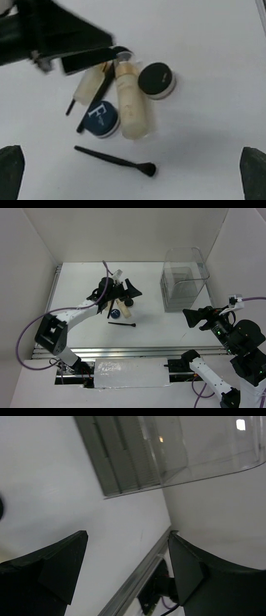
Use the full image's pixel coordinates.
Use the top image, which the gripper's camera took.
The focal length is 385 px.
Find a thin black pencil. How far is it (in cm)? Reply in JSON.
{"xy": [96, 98], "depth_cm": 72.8}
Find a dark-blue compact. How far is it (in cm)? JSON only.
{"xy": [102, 119], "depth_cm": 67.2}
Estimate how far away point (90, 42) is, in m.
0.434
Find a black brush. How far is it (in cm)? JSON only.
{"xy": [116, 161], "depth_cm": 63.8}
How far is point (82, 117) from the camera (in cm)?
73.1
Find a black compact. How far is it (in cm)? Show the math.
Pixel: (157, 79)
Edges: (144, 94), (169, 69)
Span in pixels = √((169 − 144)² + (94 − 69)²) = 35 px
True span ≈ 6.0 cm
Distance = focal length × true span ÷ span in pixels = 385 × 6.0 ÷ 35 = 66.0 cm
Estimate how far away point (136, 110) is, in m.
0.637
